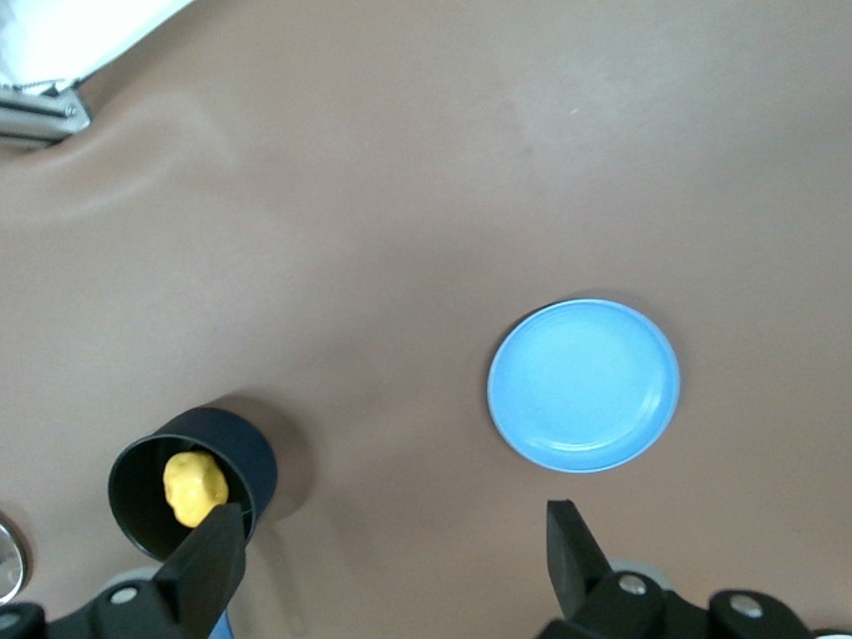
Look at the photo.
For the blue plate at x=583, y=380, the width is 201 millimetres.
